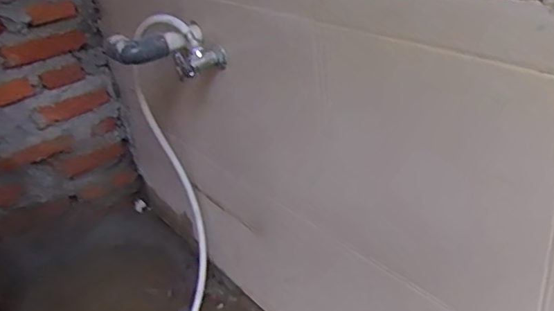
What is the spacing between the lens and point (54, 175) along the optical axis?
121.6cm

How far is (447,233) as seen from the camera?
77.9 centimetres

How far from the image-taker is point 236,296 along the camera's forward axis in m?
1.183

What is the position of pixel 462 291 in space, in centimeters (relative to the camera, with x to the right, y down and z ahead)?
(27.2, 20.0, 77.6)

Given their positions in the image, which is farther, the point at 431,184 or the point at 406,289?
the point at 406,289

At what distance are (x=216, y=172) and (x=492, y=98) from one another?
0.576m

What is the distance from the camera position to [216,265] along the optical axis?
115.7 cm

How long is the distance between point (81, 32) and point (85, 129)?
219mm

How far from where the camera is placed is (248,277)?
113.3 cm

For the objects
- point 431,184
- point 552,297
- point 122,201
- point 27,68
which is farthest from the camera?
point 122,201

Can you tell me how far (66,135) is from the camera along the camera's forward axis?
3.901ft

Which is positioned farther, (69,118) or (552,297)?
(69,118)

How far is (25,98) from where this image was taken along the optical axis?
1.092m

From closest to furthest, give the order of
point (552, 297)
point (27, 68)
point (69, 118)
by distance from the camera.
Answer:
point (552, 297)
point (27, 68)
point (69, 118)

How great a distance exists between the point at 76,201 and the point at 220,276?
38.8 centimetres

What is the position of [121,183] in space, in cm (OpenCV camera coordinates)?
(-37.6, 6.7, 132.7)

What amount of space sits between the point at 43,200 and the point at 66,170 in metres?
0.084

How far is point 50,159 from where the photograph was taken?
1.192m

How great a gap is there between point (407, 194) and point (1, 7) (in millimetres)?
731

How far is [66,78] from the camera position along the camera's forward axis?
114.5 centimetres

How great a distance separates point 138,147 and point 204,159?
320 millimetres

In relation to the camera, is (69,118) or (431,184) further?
(69,118)

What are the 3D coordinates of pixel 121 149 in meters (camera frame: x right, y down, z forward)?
(-0.366, -0.014, 1.292)
